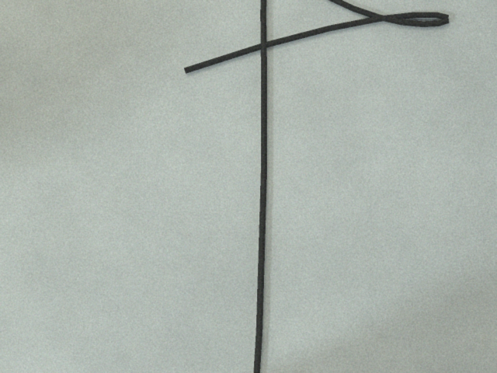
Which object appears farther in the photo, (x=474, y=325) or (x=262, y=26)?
(x=262, y=26)

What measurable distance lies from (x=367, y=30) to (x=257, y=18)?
0.182 feet

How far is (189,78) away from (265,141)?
0.163 feet

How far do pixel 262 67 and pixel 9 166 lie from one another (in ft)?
0.43

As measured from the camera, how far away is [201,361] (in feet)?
1.58

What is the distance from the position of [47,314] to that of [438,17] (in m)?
0.24

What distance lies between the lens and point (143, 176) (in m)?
0.50

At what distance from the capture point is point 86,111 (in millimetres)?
511

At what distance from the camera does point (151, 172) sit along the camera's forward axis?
50.4 centimetres

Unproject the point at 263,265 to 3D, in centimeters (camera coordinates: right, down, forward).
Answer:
(0.7, 3.7, 49.2)

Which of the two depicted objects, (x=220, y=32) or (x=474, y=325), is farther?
(x=220, y=32)

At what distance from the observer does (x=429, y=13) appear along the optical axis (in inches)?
20.79

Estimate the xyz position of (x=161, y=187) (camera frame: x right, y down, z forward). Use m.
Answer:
(-0.042, 0.001, 0.503)

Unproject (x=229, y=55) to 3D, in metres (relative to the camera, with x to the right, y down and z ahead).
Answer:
(-0.009, -0.064, 0.518)

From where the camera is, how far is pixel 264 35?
522mm

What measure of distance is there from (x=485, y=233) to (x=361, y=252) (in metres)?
0.06

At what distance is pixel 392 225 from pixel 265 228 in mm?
61

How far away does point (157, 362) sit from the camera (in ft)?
1.58

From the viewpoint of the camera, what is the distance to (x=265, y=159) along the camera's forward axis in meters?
0.51

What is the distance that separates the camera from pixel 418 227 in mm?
502
